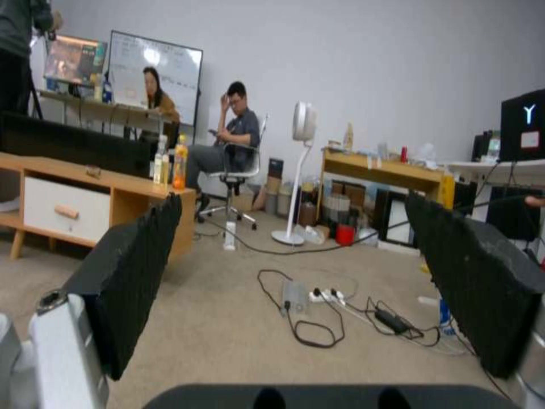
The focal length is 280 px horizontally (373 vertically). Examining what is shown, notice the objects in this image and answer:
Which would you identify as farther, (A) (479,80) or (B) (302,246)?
(A) (479,80)

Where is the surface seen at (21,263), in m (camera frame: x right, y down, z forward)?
(-1.275, 0.230, 1.371)

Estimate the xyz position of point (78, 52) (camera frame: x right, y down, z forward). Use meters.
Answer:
(-1.963, -1.128, 2.734)

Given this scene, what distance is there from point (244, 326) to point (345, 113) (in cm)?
353.1

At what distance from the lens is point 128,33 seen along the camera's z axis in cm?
427.3

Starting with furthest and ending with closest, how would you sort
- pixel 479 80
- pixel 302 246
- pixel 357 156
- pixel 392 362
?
pixel 479 80
pixel 357 156
pixel 302 246
pixel 392 362

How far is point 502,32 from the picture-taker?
13.136 ft

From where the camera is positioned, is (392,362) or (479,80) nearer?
(392,362)

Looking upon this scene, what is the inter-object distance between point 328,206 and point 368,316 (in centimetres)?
181.0

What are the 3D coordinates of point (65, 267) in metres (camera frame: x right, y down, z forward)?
(-1.082, 0.251, 1.405)

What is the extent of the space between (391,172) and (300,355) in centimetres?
267.6

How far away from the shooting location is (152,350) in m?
0.990

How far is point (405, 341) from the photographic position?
135.5 centimetres

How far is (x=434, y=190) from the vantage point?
10.593ft

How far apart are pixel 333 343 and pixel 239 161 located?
176.2cm

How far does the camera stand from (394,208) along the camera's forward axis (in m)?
3.197

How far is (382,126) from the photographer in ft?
13.760

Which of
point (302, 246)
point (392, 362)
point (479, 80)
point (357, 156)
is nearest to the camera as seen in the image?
point (392, 362)

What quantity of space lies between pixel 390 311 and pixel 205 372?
1.168 metres

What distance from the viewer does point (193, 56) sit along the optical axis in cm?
424.4

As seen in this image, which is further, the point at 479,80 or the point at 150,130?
the point at 479,80

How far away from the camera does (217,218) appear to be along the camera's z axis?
117.00 inches

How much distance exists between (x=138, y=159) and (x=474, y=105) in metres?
4.619
